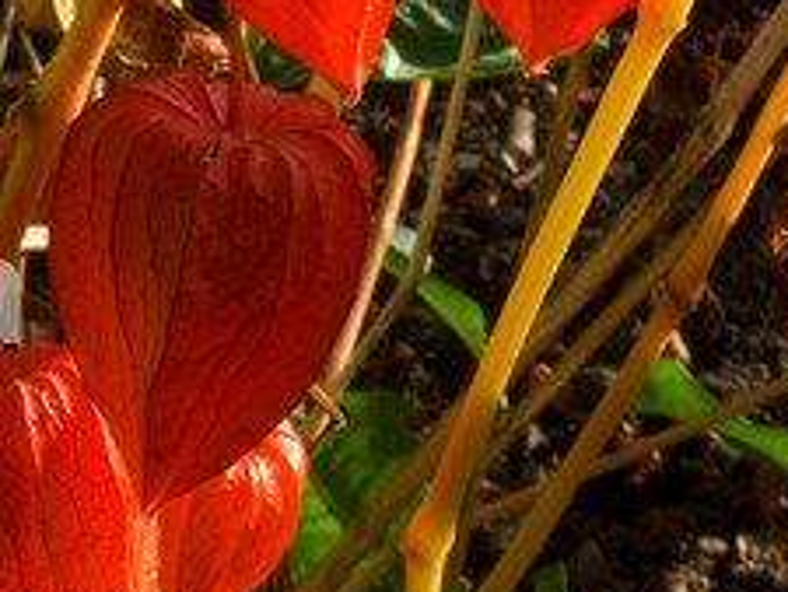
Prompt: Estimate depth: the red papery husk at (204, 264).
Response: 44.3 cm

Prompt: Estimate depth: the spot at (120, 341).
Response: 45.1 cm

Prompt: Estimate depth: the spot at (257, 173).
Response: 44.4 cm

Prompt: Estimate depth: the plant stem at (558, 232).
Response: 53.0 cm

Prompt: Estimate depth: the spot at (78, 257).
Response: 45.5 cm

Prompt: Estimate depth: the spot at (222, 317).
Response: 44.3 cm

